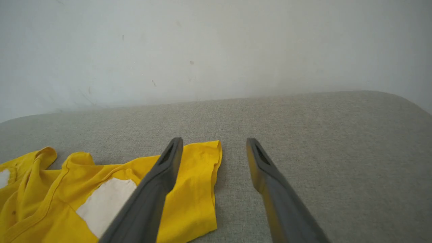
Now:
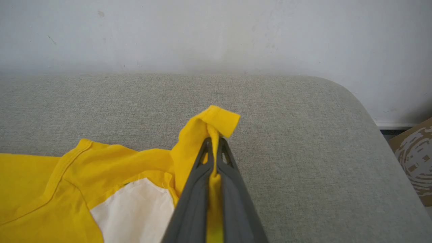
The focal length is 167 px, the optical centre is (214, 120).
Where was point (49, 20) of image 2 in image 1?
[158, 68]
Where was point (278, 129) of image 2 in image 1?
[345, 125]
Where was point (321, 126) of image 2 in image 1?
[385, 122]
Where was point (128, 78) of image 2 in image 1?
[213, 100]
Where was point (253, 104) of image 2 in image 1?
[318, 110]
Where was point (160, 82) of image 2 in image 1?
[238, 101]
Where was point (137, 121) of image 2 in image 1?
[229, 123]
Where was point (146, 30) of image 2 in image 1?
[222, 69]
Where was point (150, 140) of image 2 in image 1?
[242, 134]
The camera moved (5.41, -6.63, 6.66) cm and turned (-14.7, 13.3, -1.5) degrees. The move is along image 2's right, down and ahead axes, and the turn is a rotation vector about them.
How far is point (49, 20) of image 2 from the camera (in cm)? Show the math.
Same point in image 1: (158, 68)
Lens distortion: too large to triangulate
Depth by eye ~ 27.4 cm
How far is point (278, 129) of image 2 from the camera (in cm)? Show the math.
Same point in image 1: (345, 125)
Lens distortion: small
With the camera's turn undone = (345, 125) rotated by (14.7, -13.3, 1.5) degrees = (293, 86)
Shift in y = 86 - 129 = -43 px
Pixels from centre = 86 - 120 = -34 px
Depth = (focal length * move down - pixels from centre * move ahead) / shift = (167 * (-6.63) - (-34) * 6.66) / (-43) = (-1107.21 - (-226.44)) / (-43) = -880.77 / (-43) = 20.5 cm
